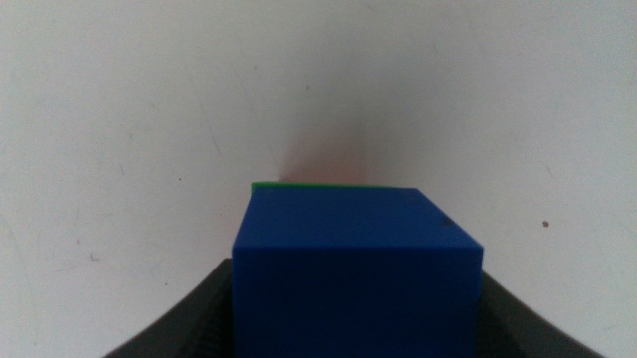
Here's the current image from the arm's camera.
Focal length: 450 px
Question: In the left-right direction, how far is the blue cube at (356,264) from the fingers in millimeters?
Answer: Right 3 millimetres

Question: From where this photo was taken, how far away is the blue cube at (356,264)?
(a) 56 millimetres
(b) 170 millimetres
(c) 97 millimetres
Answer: c

